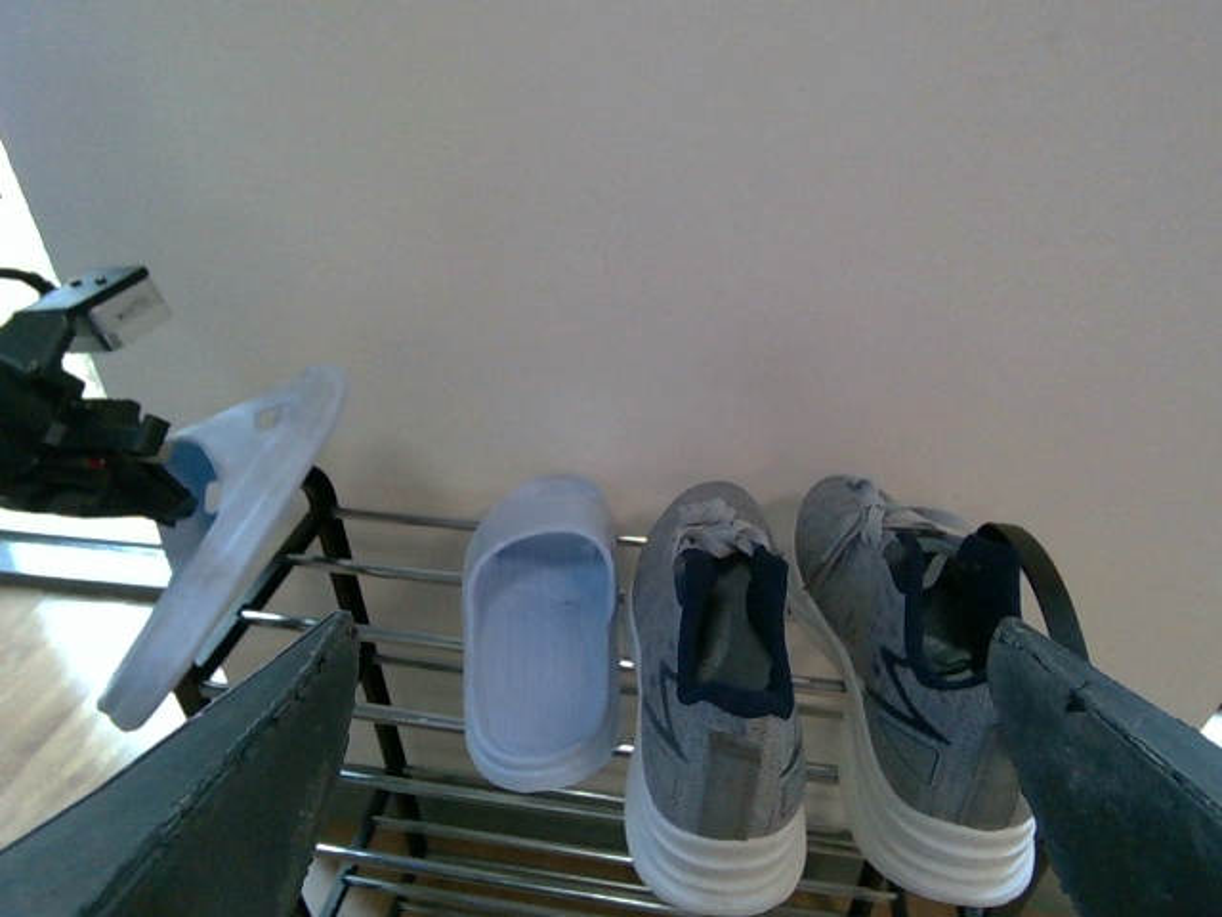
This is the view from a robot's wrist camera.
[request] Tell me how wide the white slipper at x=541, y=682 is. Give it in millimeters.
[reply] 82 millimeters
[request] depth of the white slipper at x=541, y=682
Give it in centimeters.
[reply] 38.8 centimeters
